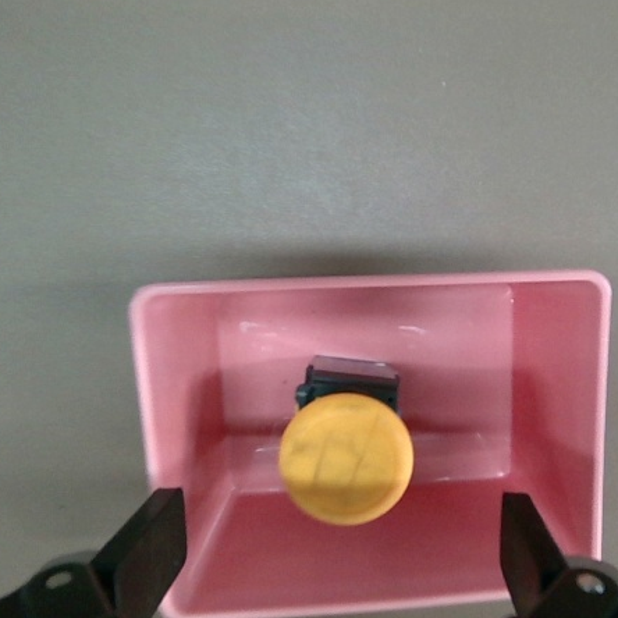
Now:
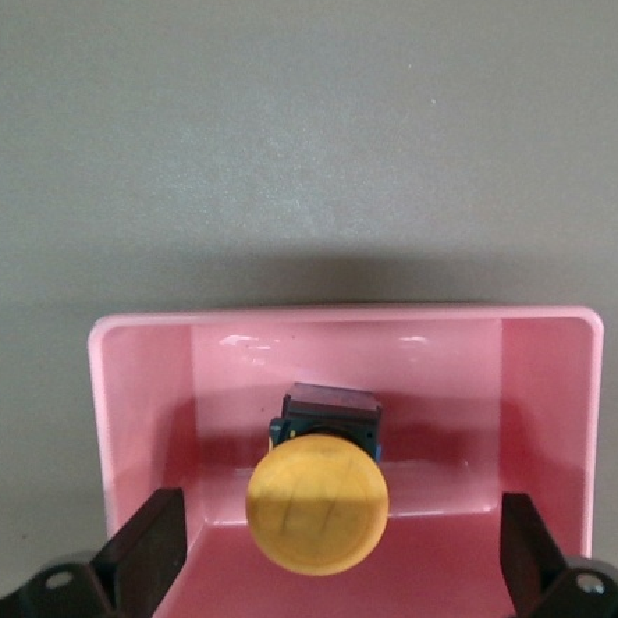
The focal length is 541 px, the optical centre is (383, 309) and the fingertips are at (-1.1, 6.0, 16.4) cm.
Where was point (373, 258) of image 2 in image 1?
[388, 235]
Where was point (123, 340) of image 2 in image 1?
[161, 309]
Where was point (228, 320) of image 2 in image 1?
[255, 290]
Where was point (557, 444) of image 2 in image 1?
[567, 412]
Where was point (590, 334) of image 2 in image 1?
[599, 299]
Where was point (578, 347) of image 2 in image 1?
[587, 312]
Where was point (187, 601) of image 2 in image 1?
[221, 559]
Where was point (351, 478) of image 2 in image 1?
[378, 432]
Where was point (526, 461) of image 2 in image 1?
[538, 427]
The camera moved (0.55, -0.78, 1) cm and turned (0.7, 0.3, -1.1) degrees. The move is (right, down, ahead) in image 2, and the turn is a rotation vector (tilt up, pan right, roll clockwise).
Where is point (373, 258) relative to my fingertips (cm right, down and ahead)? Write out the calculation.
Match in image 1: (388, 235)
Lens distortion: small
Corrected for the turn = (388, 235) rotated by (-0.7, -0.3, 1.1) degrees = (387, 242)
Shift in y = 242 - 258 = -16 px
Pixels from centre = 242 - 309 = -67 px
Depth = (focal length * move down - pixels from centre * move ahead) / shift = (541 * (-0.78) - (-67) * 1) / (-16) = (-421.98 - (-67)) / (-16) = -354.98 / (-16) = 22.2 cm
Right of the camera = (x - centre x) * depth / focal length = (373 - 383) * 22.2 / 541 = -0.4 cm
Down from the camera = (y - centre y) * depth / focal length = (258 - 309) * 22.2 / 541 = -2.1 cm
Offset = (right, down, depth) - fingertips = (-0.4, -2.1, 22.2) - (-1.1, 6.0, 16.4) = (0.7, -8.1, 5.8) cm
Would the fingertips close on that exact spot? no
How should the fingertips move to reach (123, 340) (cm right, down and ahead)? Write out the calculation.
Match in image 1: (161, 309)
Lens distortion: small
Corrected for the turn = (161, 309) rotated by (-0.7, -0.3, 1.1) degrees = (158, 311)
Shift in x = 158 - 123 = 35 px
Pixels from centre = 158 - 383 = -225 px
Depth = (focal length * move right - pixels from centre * move ahead) / shift = (541 * 0.55 - (-225) * 1) / 35 = (297.55 - (-225)) / 35 = 522.55 / 35 = 14.9 cm
Right of the camera = (x - centre x) * depth / focal length = (123 - 383) * 14.9 / 541 = -7.2 cm
Down from the camera = (y - centre y) * depth / focal length = (340 - 309) * 14.9 / 541 = 0.9 cm
Offset = (right, down, depth) - fingertips = (-7.2, 0.9, 14.9) - (-1.1, 6.0, 16.4) = (-6.1, -5.1, -1.5) cm
Would the fingertips close on that exact spot? no
